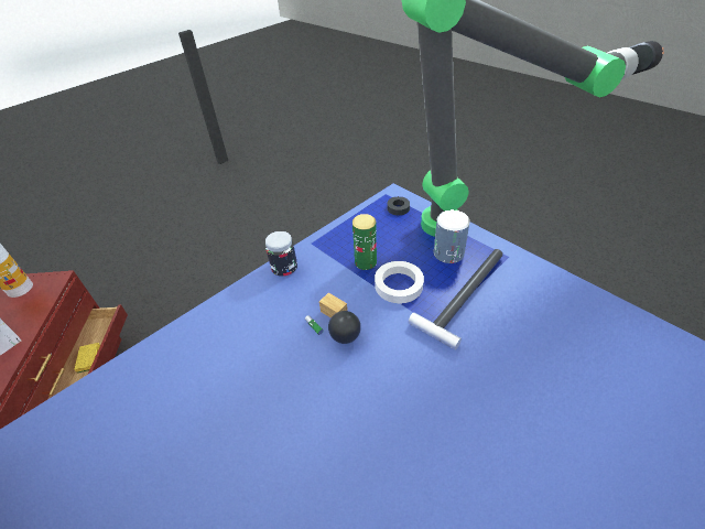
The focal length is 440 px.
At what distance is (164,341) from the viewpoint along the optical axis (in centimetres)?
92.7

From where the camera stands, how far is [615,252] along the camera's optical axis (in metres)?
2.271

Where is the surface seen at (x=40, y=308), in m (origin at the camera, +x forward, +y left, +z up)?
(1.580, 1.129, -0.157)

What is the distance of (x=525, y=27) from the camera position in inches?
32.21

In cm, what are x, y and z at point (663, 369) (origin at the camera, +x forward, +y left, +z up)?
(82.0, -58.4, -19.7)

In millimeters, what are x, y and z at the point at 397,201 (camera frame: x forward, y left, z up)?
(1217, -124, 176)

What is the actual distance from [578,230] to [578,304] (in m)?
1.674

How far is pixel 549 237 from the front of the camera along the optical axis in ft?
7.813

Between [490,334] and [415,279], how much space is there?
0.663 ft

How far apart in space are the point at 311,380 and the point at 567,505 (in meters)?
0.466

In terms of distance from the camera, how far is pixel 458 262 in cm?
105.1

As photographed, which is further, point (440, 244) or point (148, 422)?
point (440, 244)

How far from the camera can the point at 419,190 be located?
276.0 cm

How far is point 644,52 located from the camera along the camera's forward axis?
0.953m

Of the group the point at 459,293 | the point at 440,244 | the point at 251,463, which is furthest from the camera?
the point at 440,244

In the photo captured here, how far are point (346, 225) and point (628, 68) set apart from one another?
73.2 cm

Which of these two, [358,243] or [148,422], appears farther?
[358,243]

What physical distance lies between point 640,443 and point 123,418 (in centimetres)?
90.3

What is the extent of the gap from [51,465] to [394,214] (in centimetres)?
91.0

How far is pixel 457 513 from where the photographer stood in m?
0.665

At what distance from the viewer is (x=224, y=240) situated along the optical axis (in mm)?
2501

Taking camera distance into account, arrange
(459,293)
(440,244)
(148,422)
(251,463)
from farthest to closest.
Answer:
(440,244), (459,293), (148,422), (251,463)

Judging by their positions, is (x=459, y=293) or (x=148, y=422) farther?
(x=459, y=293)
